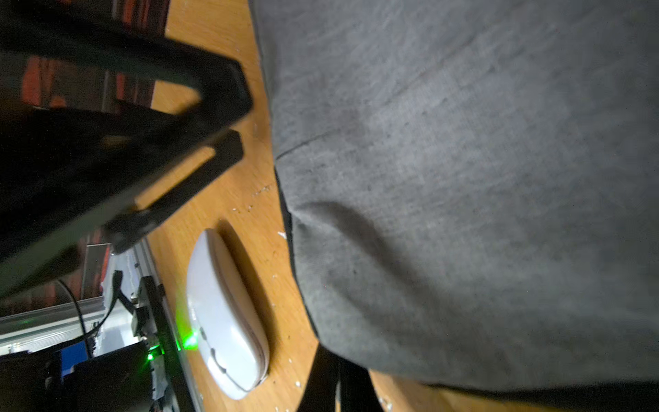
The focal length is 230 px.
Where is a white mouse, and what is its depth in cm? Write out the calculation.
Position in the image: (234, 349)
Edge pixels: (193, 250), (251, 389)
Apparent size = sqrt((251 - 193)^2 + (389 - 250)^2) = 151 px
True size: about 9.6 cm
Depth = focal length * true size / apparent size = 230 * 9.6 / 151 = 14.6 cm
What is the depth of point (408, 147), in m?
0.073
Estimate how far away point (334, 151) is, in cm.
8.7
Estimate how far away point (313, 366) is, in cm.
7.2
